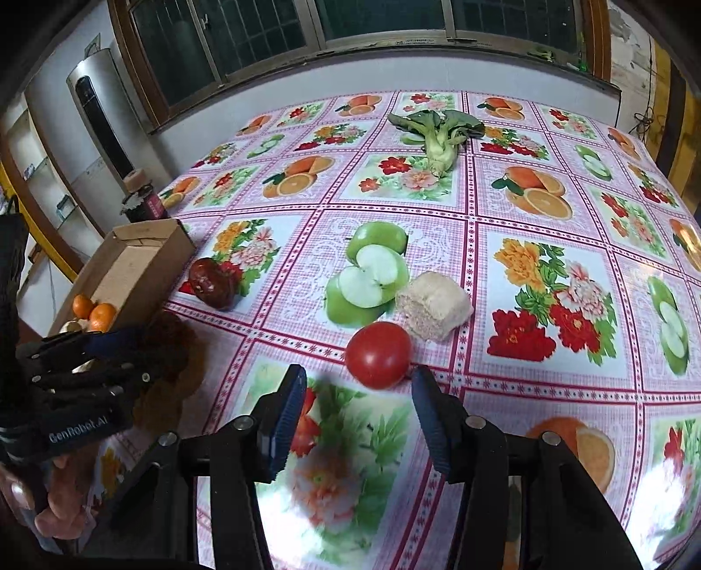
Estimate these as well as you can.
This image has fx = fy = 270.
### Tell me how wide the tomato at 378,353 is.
~1.1 inches

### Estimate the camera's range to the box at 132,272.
~9.4 inches

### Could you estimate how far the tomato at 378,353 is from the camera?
~4.5 inches

